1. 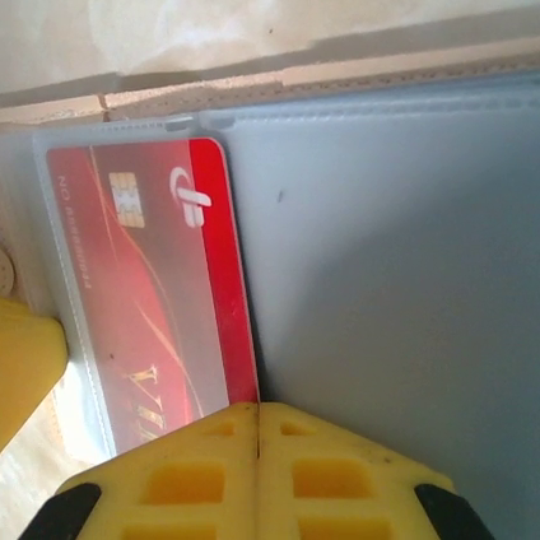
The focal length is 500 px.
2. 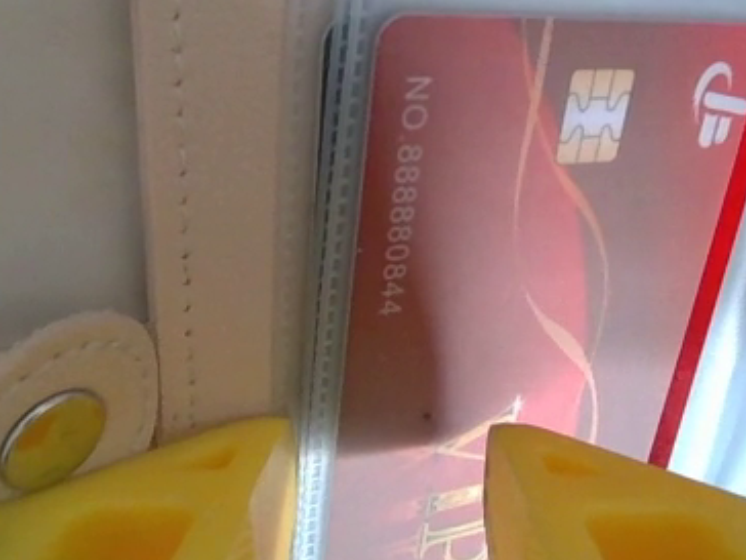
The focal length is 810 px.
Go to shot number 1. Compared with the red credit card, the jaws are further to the right in the image.
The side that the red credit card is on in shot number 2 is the right.
